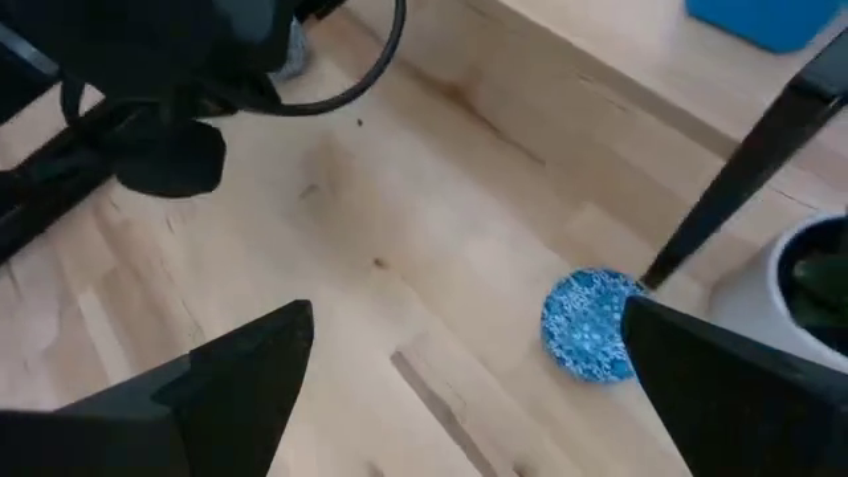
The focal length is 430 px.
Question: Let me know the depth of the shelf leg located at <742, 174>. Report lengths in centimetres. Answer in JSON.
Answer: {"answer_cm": 14.5}

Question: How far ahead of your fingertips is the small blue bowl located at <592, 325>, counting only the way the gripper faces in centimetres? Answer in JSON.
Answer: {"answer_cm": 10.4}

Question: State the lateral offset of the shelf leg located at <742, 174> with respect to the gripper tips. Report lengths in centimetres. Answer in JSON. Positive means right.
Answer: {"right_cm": 9.8}

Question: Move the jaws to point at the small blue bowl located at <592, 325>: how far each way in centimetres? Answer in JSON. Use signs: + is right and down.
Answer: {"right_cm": 7.9, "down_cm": 6.7}

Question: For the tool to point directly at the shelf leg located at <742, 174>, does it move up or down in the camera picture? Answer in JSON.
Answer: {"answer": "up"}

